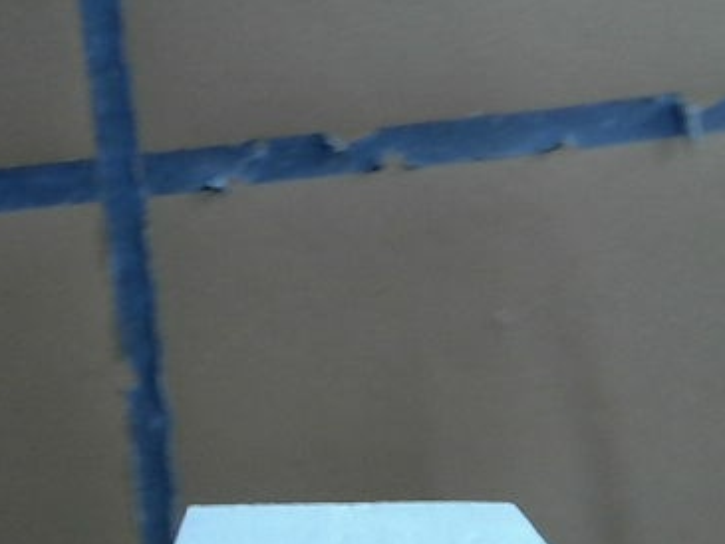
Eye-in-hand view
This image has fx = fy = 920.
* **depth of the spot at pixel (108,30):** 20.4 centimetres
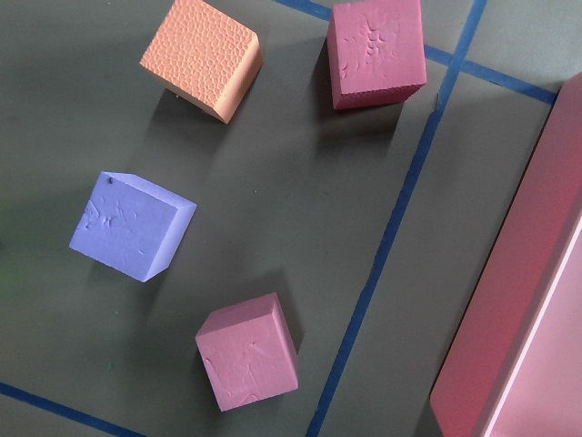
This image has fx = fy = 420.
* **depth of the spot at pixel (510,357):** 27.2 centimetres
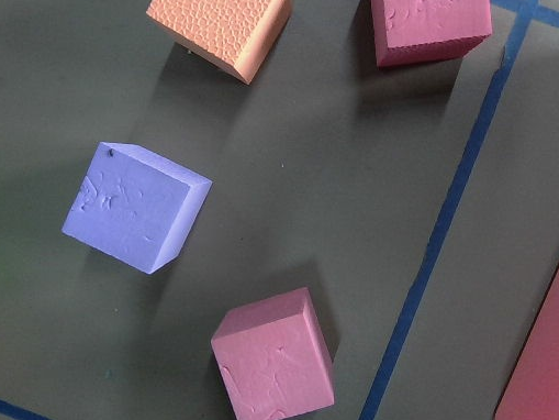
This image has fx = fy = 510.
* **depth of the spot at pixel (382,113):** 34.7 centimetres
